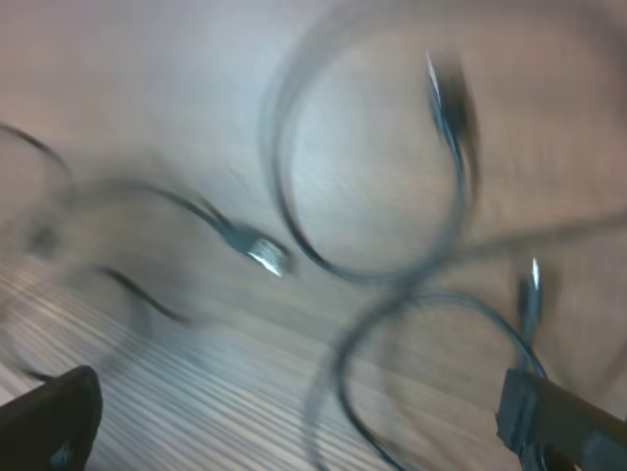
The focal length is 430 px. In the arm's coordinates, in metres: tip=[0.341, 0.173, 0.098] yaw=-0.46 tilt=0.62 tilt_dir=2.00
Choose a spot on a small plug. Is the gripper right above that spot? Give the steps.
Small plug: pixel (246, 240)
Going straight down, the gripper lands at: (426, 300)
Gap right in the picture ≈ -0.103 m
Gap up in the picture ≈ 0.024 m
Picture right, in the arm's axes = (cos(yaw), sin(yaw)) = (cos(-0.46), sin(-0.46)) = (0.896, -0.444)
Picture up, in the arm's axes = (-sin(yaw), cos(yaw)) = (0.444, 0.896)
Move = gap right × picture right + gap up × picture up = -0.103 × (0.896, -0.444) + 0.024 × (0.444, 0.896) = (-0.082, 0.067) m
Goal = tip + move = (0.341, 0.173) + (-0.082, 0.067) = (0.259, 0.240) m
Distance to move = √((-0.082)² + 0.067²) = 0.106 m
Lined up (within 0.02 m)? 0.106 ≥ 0.02, so no
